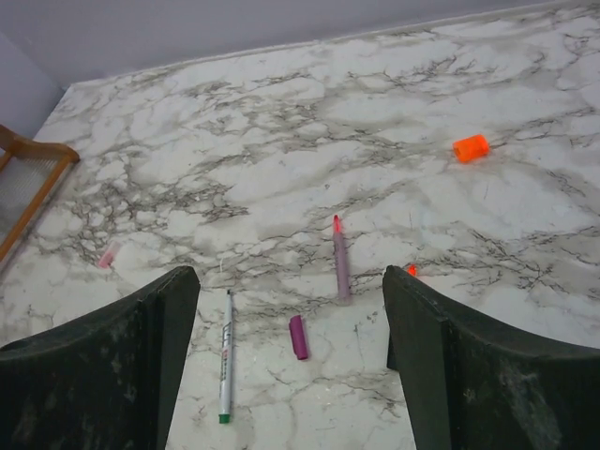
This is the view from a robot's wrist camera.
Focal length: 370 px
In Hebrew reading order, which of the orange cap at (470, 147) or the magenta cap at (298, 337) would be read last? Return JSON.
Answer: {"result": "the magenta cap"}
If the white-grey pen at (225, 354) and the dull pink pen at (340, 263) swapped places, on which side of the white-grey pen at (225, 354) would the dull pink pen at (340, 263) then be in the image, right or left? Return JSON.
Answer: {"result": "left"}
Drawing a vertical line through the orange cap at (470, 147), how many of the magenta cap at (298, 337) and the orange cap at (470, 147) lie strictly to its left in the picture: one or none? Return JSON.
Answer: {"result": "one"}
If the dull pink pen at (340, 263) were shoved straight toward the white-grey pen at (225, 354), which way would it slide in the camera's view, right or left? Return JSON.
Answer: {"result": "left"}
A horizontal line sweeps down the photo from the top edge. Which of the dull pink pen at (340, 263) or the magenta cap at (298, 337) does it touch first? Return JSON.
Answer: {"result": "the dull pink pen"}
